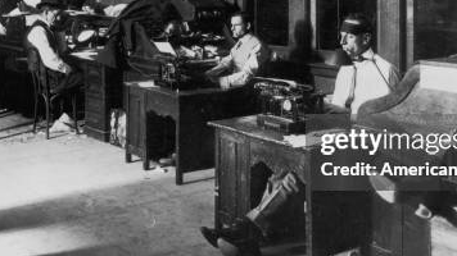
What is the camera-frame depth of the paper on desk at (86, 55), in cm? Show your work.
Edge pixels: (70, 54), (98, 54)
Actual size across the view ≈ 28.2 cm
Apparent size = 98 - 70 = 28 px
Focal length ≈ 660 px
Depth = focal length × actual size / apparent size = 660 × 28.2 / 28 = 664.7 cm
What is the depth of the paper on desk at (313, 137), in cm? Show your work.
Edge pixels: (283, 139), (343, 129)
Actual size across the view ≈ 33.6 cm
Apparent size = √((343 - 283)² + (139 - 129)²) = 61 px
Depth = focal length × actual size / apparent size = 660 × 33.6 / 61 = 363.5 cm
